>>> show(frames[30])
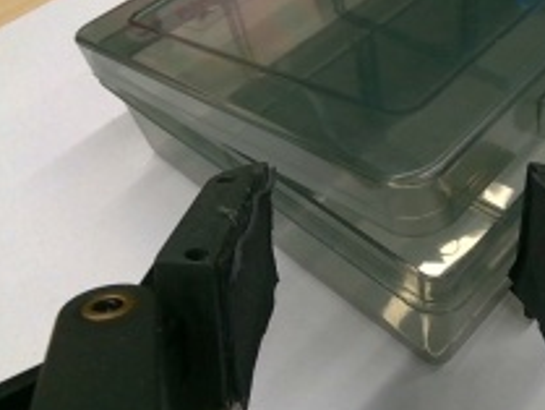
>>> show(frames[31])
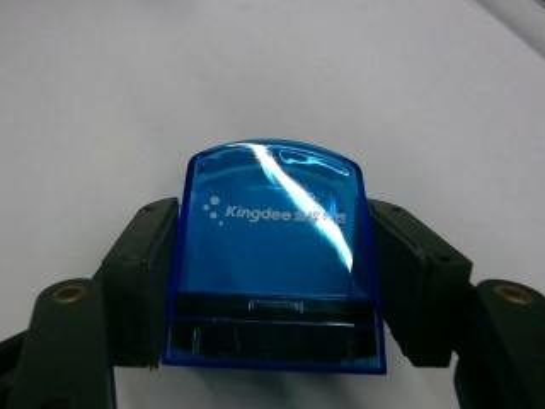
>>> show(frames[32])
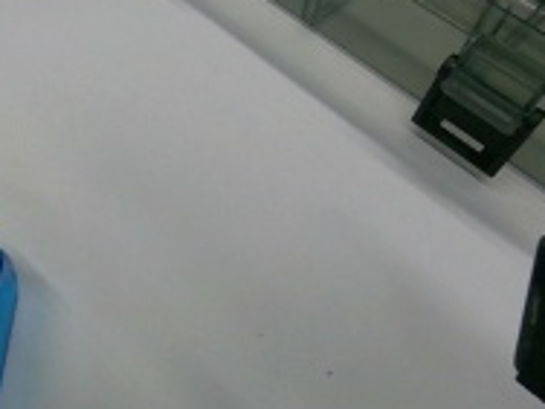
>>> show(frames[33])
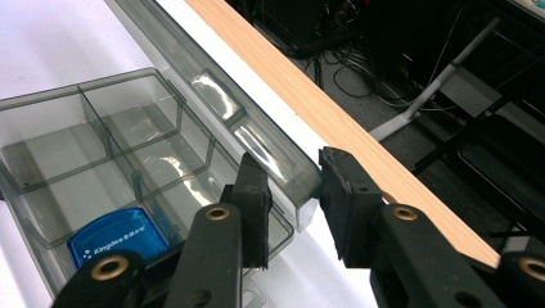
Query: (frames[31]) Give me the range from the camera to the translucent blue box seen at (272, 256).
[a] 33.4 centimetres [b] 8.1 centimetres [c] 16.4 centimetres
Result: b
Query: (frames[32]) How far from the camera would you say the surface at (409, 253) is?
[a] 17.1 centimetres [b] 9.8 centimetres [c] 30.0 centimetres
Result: a
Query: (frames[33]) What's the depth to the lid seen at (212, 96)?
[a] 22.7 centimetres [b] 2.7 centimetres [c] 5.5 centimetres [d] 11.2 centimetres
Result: d
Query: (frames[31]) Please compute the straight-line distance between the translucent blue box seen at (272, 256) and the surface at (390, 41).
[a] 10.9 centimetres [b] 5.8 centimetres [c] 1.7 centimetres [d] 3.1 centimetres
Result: a
